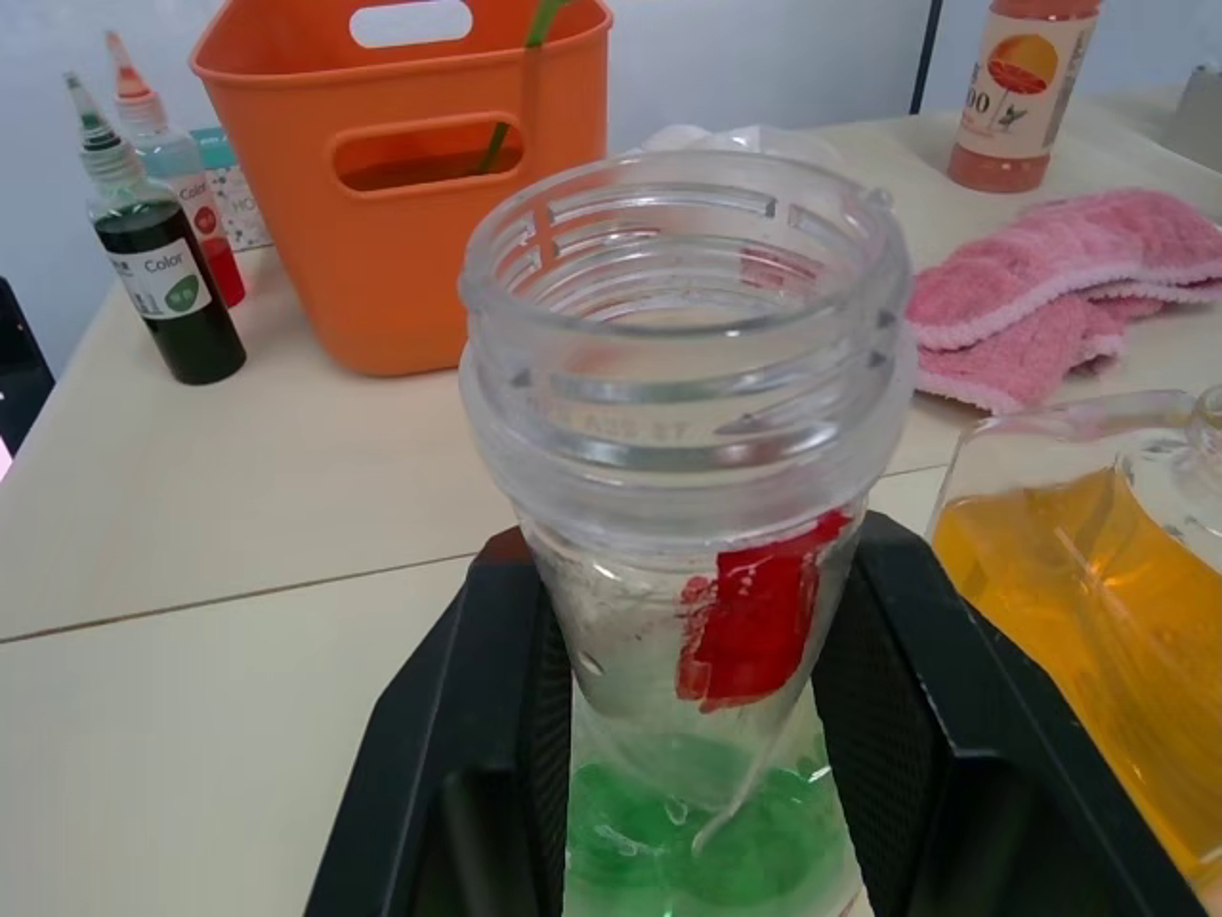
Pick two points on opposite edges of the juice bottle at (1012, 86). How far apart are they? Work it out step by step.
Actual size ≈ 5.8 cm
Endpoints: (973, 75), (1066, 103)
Apparent size = √((1066 − 973)² + (103 − 75)²) = 97 px
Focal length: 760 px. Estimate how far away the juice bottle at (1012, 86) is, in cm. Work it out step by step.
Distance = focal length × actual size ÷ apparent size = 760 × 5.8 ÷ 97 = 45.4 cm
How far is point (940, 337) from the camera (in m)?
0.34
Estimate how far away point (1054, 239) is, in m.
0.36
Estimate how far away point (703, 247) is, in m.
0.07
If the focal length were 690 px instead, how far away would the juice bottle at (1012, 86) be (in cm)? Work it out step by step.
Distance = focal length × actual size ÷ apparent size = 690 × 5.8 ÷ 97 = 41.3 cm
